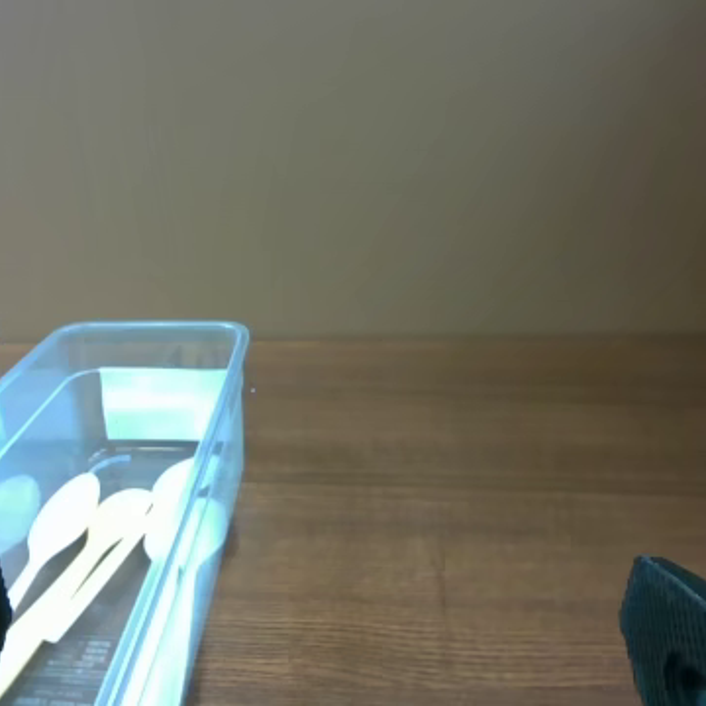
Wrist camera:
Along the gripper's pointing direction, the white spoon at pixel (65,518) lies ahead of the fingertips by 0.241 m.
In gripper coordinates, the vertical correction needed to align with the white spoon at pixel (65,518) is 0.187 m down.
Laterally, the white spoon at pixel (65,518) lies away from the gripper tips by 0.155 m to the left.
